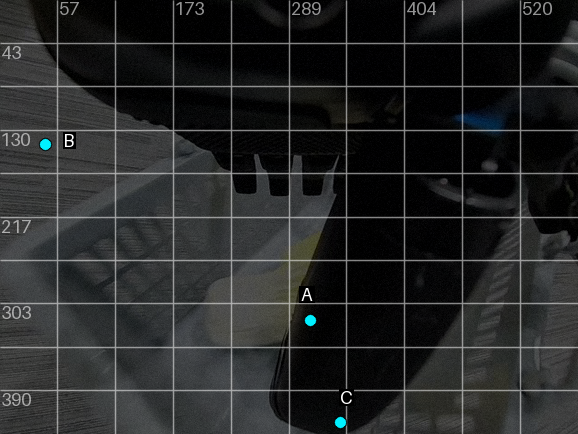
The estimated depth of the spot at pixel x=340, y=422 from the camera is 7.0 centimeters.
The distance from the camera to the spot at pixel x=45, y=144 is 77.4 centimeters.
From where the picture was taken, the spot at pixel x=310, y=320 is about 5.9 centimeters away.
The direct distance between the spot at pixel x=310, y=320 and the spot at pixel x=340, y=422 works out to 3.4 centimeters.
